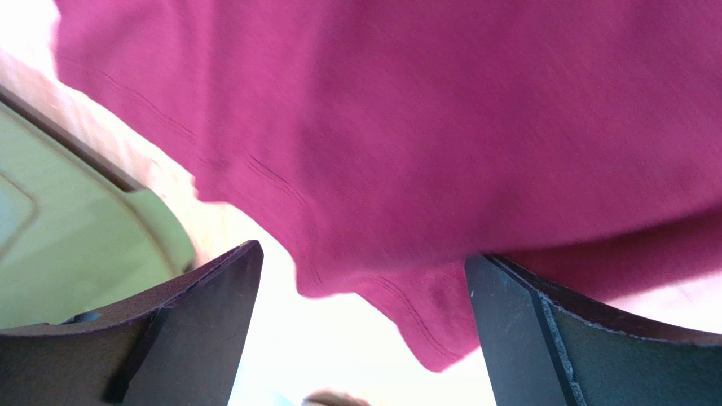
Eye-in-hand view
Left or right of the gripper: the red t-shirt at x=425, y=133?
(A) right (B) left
(A)
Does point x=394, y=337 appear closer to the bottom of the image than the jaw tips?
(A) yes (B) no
(A)
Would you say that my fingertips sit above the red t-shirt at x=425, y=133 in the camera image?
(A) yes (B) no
(B)
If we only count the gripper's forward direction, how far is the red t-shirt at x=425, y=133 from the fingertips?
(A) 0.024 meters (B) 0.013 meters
(A)
